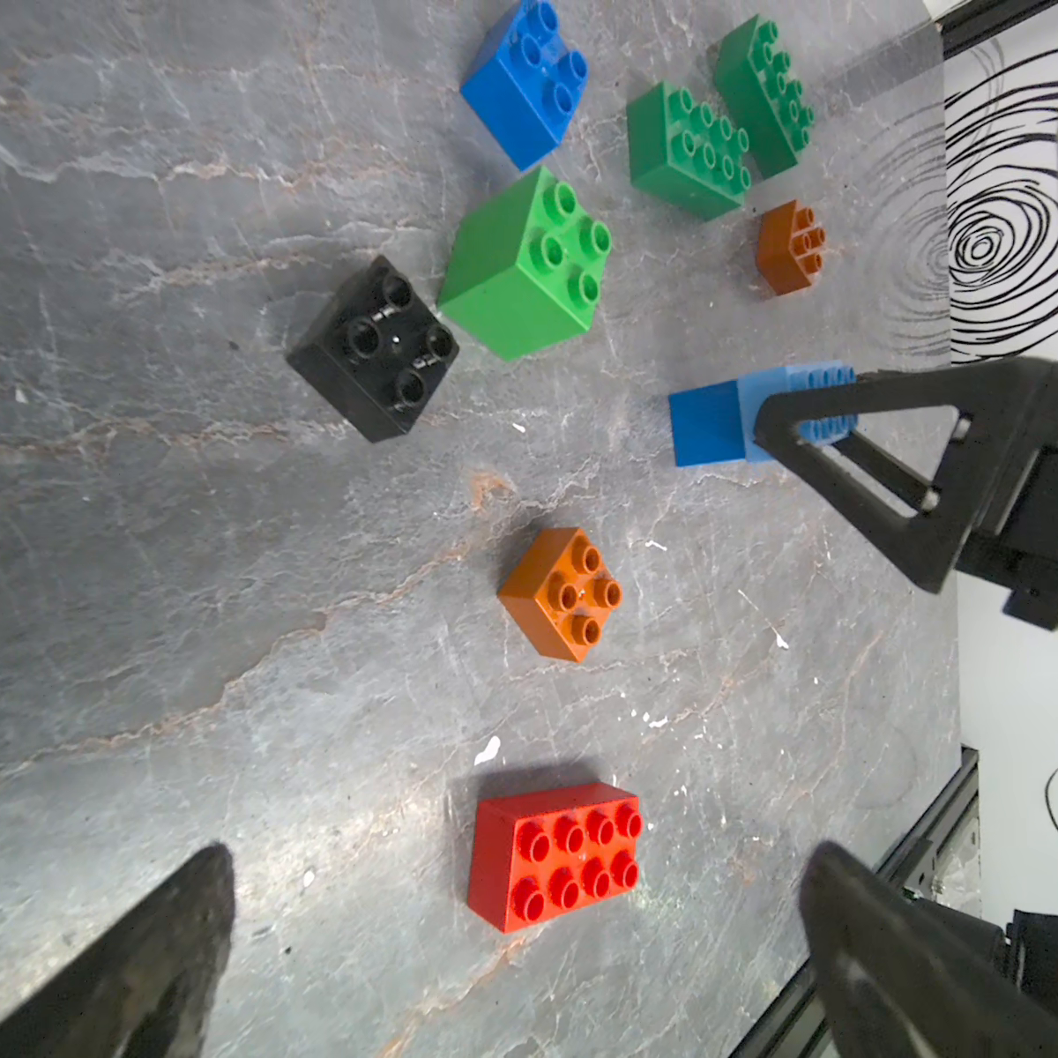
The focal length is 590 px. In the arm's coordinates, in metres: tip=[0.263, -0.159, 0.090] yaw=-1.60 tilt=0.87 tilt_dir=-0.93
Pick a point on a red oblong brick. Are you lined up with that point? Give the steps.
Red oblong brick: pixel (553, 856)
Where the gripper would land if lowered straight down: (299, 748)
Error right in the image ~ 0.075 m
Error up in the image ~ -0.044 m
Image right, in the arm's axes = (cos(yaw), sin(yaw)) = (cos(-1.60), sin(-1.60)) = (-0.029, -1.000)
Image up, in the arm's axes = (-sin(yaw), cos(yaw)) = (1.000, -0.029)
Move = error right * image right + error up * image up = 0.075 * (-0.029, -1.000) + (-0.044) * (1.000, -0.029) = (-0.046, -0.074) m
New position = tip + move = (0.263, -0.159) + (-0.046, -0.074) = (0.217, -0.233) m
Distance to move = sqrt((-0.046)**2 + (-0.074)**2) = 0.087 m
Lined up (within 0.02 m)? 0.087 >= 0.02, so no
